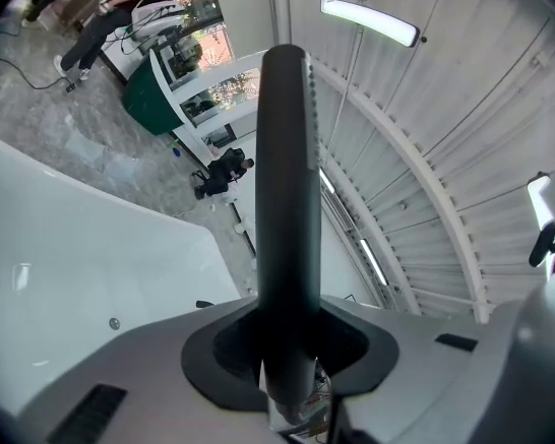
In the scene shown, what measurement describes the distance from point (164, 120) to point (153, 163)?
0.70 metres

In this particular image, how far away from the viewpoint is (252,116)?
10.626ft

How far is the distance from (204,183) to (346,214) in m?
3.33

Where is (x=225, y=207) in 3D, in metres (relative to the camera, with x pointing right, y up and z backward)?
(-1.455, 0.395, -4.143)

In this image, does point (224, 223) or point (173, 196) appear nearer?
point (173, 196)

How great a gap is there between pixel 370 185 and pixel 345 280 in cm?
285.9

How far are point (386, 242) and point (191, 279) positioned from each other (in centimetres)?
327.3

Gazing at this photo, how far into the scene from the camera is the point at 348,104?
73.80 inches

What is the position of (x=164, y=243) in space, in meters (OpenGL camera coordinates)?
(-0.777, -0.146, -0.918)

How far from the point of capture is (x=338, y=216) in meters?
3.95

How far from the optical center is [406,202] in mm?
1808

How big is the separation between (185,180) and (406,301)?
5302mm

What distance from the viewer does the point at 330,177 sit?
3586mm

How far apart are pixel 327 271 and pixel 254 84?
4.92 m

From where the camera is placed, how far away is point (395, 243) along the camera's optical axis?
95.40 inches

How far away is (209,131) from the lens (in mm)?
2976

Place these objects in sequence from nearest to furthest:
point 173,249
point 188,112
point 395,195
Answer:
point 173,249 → point 395,195 → point 188,112

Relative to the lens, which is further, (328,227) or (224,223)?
(328,227)

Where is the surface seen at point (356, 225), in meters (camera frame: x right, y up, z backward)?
(1.999, -0.078, -3.604)

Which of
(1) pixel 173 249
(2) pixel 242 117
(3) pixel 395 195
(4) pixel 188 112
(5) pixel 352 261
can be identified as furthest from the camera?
(5) pixel 352 261

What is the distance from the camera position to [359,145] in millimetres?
2200

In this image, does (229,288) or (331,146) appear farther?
(331,146)

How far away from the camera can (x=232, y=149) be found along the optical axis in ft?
10.36
